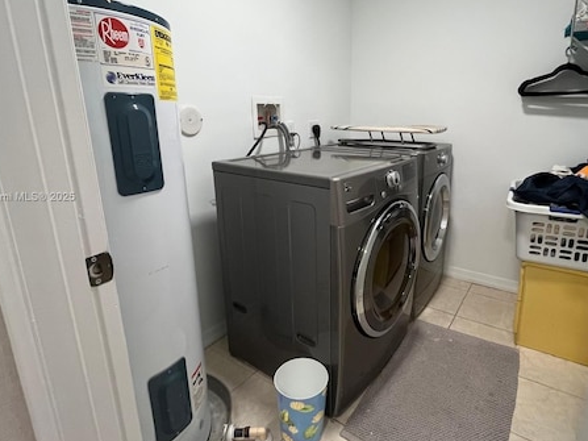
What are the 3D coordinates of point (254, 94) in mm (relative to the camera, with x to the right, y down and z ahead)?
(-205, -694, 1819)

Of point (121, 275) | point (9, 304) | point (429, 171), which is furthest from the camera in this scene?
point (429, 171)

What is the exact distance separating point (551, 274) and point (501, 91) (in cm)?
110

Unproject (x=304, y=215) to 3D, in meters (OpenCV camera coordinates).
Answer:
(0.04, -0.02, 1.19)

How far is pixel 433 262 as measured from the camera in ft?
6.76

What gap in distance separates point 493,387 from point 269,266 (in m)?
1.12

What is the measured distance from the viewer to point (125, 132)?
838mm

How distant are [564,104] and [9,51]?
2.29 metres

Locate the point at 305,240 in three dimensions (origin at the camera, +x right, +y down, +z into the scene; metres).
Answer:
(0.05, 0.07, 1.21)

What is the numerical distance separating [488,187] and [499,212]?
18cm

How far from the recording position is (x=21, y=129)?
1.55 feet

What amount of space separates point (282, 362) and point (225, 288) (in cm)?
42

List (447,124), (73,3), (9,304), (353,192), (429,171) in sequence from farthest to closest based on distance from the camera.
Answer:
(447,124)
(429,171)
(353,192)
(73,3)
(9,304)

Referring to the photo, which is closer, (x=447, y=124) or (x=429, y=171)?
(x=429, y=171)

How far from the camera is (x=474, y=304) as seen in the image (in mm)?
2039

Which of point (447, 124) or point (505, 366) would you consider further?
point (447, 124)

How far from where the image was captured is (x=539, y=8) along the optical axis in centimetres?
165

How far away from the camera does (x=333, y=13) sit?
219 cm

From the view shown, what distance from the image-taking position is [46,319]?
0.55m

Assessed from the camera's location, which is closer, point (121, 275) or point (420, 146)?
point (121, 275)

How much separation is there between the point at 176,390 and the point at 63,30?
100cm

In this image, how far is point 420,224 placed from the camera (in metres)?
1.73

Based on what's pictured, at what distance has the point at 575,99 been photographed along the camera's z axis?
1653 mm
